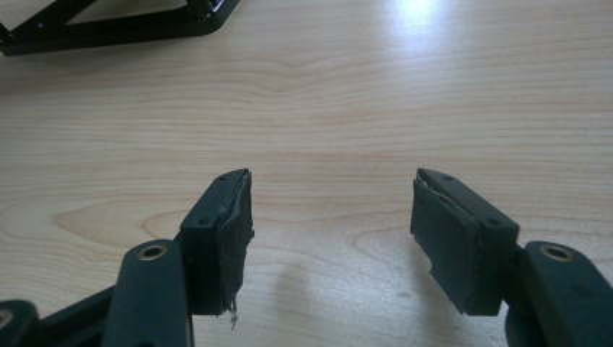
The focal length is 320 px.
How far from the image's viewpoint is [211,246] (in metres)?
0.069

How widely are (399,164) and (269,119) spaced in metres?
0.077

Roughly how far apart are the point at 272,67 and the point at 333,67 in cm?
4.2

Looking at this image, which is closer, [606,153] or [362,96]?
[606,153]

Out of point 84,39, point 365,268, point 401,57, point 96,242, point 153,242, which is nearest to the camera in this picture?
point 153,242

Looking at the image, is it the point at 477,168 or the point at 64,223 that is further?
the point at 64,223

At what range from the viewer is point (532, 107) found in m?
0.145

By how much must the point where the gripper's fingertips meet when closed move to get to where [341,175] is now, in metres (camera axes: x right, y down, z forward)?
(0.007, -0.005, 0.031)

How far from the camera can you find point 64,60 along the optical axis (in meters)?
0.294

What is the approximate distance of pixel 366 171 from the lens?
14.2 cm

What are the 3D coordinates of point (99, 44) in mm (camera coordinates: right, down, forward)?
(-195, -121, 293)

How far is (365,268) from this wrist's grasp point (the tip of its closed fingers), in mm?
31

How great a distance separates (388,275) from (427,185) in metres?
0.042

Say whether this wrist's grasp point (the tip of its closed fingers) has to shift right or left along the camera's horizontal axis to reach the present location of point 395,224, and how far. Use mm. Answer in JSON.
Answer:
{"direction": "right", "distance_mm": 26}

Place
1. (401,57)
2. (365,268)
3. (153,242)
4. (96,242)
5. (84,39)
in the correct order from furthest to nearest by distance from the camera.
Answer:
1. (84,39)
2. (401,57)
3. (96,242)
4. (365,268)
5. (153,242)

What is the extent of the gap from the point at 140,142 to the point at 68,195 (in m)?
0.048

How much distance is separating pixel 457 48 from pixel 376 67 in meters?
0.048

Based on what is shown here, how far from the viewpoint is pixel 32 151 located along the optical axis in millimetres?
209

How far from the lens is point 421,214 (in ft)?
0.290

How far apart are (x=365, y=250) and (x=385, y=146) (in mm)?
53

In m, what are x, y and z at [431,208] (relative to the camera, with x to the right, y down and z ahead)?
(0.033, 0.009, 0.082)

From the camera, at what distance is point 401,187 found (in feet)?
0.437

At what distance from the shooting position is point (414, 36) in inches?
7.81

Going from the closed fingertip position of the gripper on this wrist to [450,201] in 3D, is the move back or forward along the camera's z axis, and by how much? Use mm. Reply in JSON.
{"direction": "back", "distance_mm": 37}

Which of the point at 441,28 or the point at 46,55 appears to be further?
the point at 46,55

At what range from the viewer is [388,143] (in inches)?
5.87

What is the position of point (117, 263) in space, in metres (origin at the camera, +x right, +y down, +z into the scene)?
(-0.083, 0.040, 0.139)
